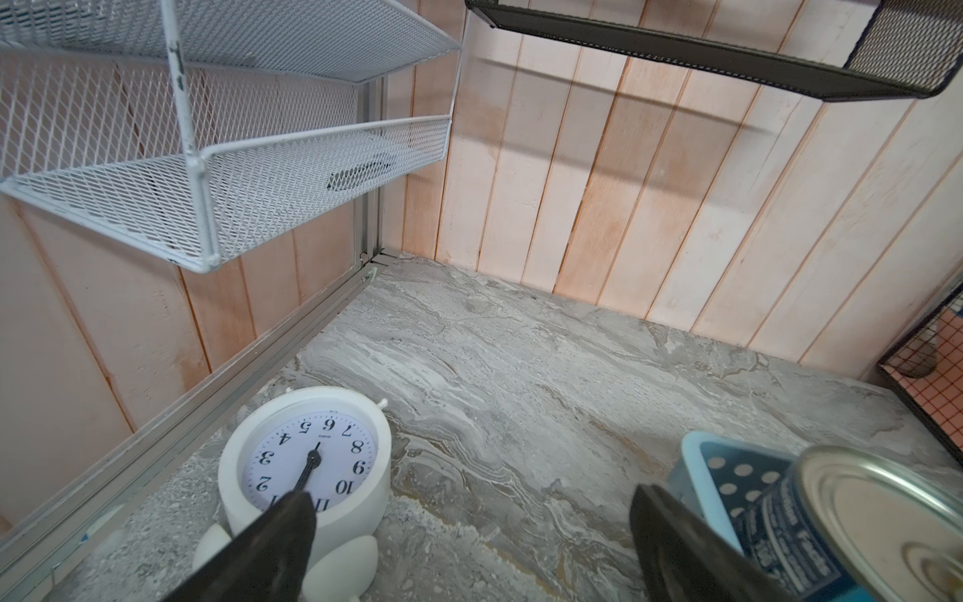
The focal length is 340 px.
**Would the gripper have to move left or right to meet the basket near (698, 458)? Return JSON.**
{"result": "right"}

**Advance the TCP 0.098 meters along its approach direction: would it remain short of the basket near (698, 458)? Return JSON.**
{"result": false}

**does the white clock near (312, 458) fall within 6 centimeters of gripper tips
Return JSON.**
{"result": false}

